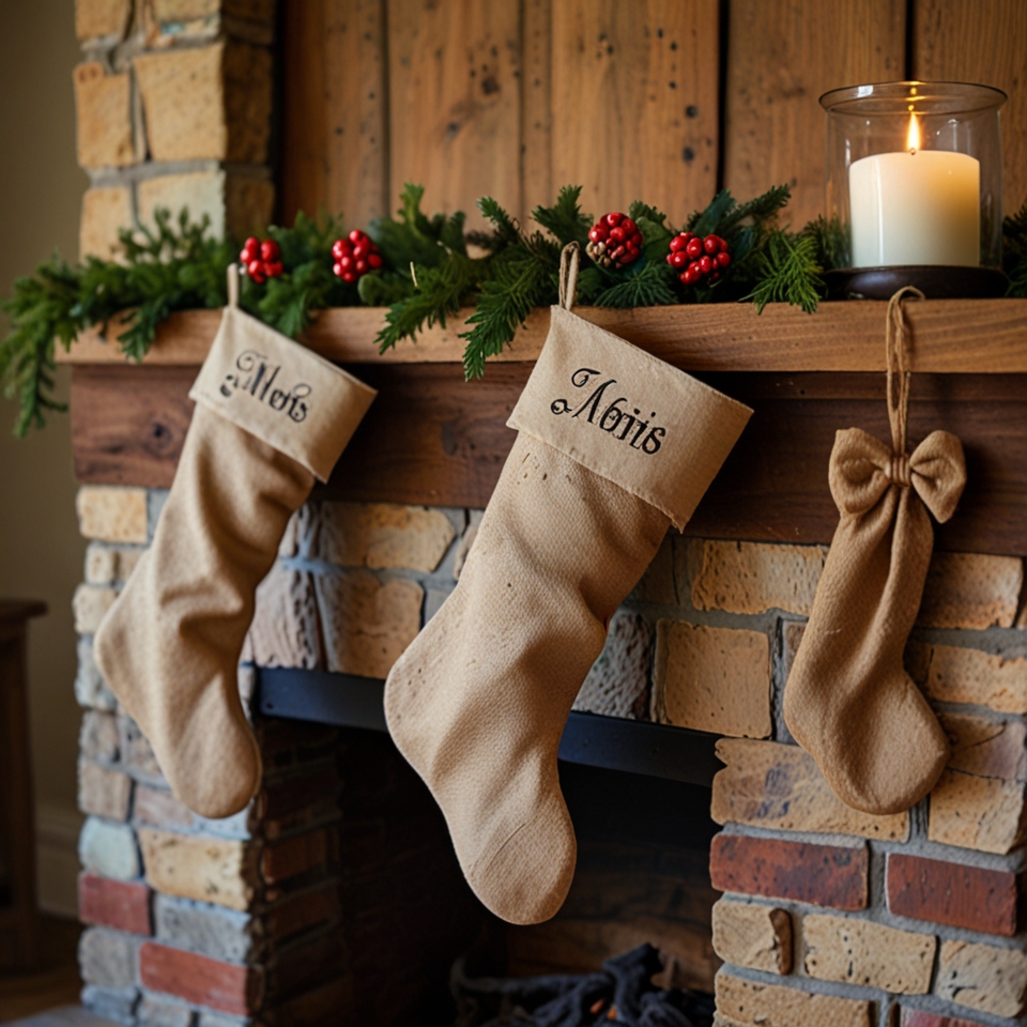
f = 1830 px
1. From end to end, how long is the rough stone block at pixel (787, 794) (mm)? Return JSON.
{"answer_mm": 162}
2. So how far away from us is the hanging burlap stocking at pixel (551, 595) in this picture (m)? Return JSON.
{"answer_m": 1.460}
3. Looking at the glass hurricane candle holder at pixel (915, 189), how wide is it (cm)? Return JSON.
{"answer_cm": 13.4}
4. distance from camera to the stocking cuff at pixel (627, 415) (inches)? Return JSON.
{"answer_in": 57.1}
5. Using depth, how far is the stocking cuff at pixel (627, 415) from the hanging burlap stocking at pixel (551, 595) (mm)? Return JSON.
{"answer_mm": 156}
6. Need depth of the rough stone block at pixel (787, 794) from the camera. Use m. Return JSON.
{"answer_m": 1.494}
